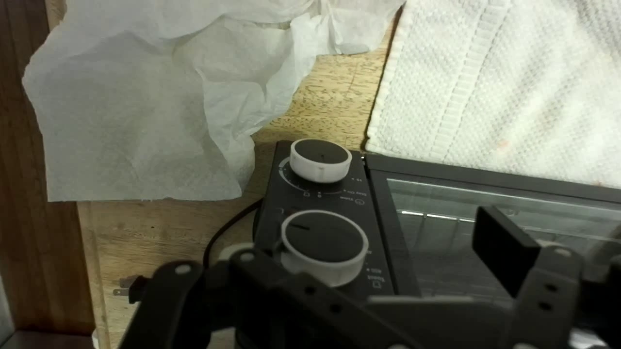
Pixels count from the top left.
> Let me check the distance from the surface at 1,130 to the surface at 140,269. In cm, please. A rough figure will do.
That's roughly 133 cm.
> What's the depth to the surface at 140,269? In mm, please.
371 mm from the camera.
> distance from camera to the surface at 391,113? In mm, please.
The surface at 391,113 sits about 305 mm away.
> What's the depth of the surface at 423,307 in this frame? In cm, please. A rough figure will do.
It's roughly 9 cm from the lens.
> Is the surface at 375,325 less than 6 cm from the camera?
no
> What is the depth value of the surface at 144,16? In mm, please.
Approximately 239 mm.
